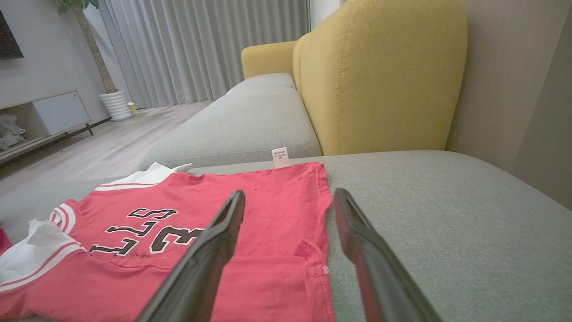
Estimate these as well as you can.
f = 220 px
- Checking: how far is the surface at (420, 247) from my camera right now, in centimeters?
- 22.3 centimeters
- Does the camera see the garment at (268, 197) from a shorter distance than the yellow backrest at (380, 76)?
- Yes
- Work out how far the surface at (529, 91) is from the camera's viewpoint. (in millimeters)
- 362 millimeters
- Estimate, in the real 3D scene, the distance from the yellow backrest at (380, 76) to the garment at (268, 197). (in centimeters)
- 37.2 centimeters
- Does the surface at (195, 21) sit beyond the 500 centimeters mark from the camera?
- No
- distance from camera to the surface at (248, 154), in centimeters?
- 61.5 centimeters
